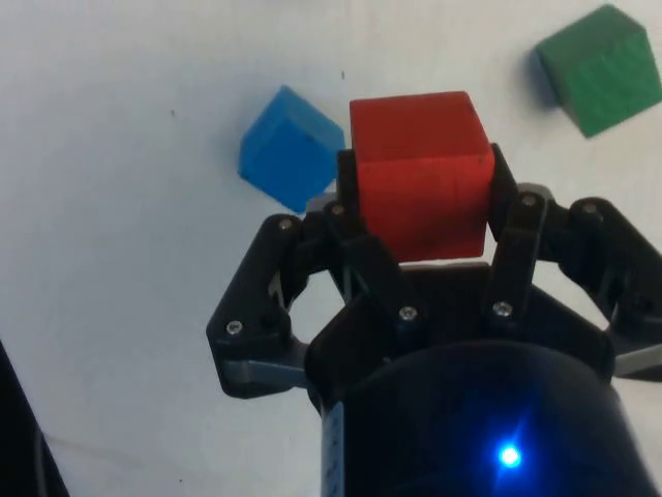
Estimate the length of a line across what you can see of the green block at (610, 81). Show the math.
Real size ~ 6.6 cm
Edge pixels: (578, 21), (628, 116)
Size in the image = sqrt((628 - 578)**2 + (116 - 21)**2) = 107 px
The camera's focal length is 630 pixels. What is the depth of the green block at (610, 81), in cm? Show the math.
Distance from the camera = focal length * real size / size in the image = 630 * 6.6 / 107 = 38.9 cm
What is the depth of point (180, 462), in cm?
63.9
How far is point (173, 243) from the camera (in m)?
0.478
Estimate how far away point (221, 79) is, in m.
0.402
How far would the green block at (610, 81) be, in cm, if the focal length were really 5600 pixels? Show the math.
Distance from the camera = focal length * real size / size in the image = 5600 * 6.6 / 107 = 345.4 cm
